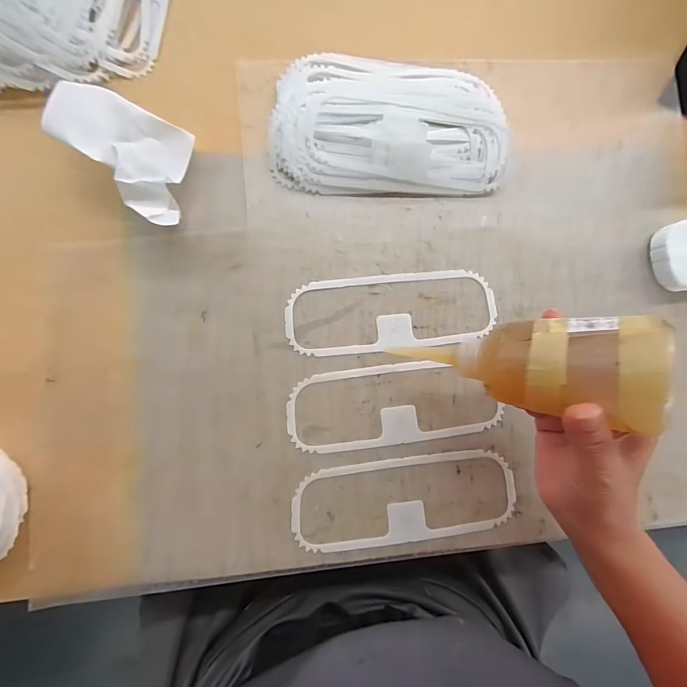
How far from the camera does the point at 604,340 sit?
0.637 ft

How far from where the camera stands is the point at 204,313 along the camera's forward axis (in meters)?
0.311

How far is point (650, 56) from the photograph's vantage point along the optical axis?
36.9 cm

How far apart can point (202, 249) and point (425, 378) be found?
23.2 centimetres

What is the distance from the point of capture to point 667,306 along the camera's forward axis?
0.346 metres

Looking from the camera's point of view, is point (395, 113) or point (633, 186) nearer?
point (395, 113)

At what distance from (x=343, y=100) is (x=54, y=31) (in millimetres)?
247

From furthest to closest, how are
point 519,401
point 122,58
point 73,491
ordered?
point 122,58, point 73,491, point 519,401

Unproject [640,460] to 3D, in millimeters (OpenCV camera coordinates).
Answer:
(187, 74, 223)

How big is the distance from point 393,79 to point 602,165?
0.742 feet

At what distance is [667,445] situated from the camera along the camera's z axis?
0.326 metres

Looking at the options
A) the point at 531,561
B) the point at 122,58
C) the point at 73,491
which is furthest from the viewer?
the point at 531,561

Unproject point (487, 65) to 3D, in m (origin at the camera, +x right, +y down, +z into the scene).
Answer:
(0.143, -0.277, 0.353)

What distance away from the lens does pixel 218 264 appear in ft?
1.041

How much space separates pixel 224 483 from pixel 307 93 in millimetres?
346

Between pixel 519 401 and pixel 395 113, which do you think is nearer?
pixel 519 401

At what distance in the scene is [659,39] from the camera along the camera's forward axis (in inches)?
14.81

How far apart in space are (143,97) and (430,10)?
320mm

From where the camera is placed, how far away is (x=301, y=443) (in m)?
0.305

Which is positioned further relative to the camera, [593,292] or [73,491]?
[593,292]

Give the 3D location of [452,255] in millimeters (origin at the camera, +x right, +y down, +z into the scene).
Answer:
(103, -83, 335)

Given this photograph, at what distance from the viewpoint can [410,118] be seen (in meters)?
0.316

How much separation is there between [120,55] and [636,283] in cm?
53.2
